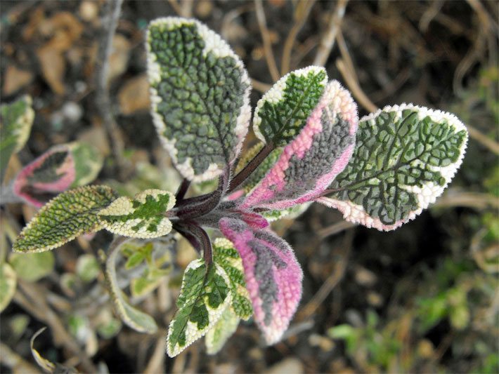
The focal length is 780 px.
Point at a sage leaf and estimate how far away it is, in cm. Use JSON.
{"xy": [398, 165], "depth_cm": 19.0}
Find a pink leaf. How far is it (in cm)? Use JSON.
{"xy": [311, 154], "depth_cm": 18.2}
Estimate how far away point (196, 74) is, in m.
0.173
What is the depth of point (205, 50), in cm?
17.3
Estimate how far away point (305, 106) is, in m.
0.182
